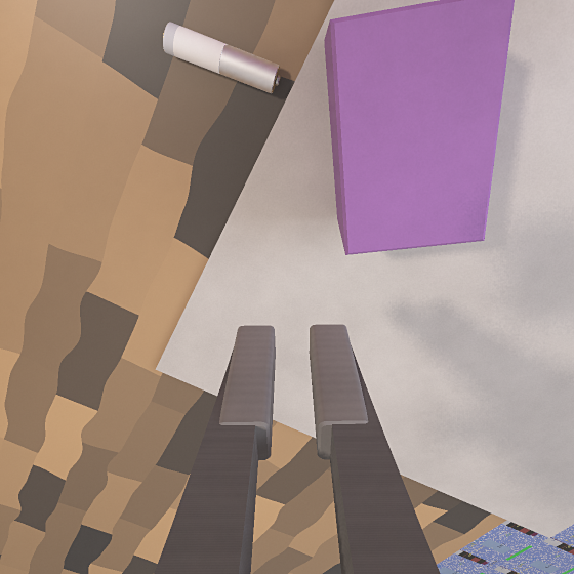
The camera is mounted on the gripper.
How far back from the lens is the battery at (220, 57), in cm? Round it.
It's 14 centimetres away.

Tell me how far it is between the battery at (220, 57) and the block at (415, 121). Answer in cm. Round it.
Around 8 centimetres, point to point.

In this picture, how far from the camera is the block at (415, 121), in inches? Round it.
It's 4 inches away.

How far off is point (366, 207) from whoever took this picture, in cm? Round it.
12 centimetres or so.

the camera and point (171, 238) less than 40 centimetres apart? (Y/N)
Y

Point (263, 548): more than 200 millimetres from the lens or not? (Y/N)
Y

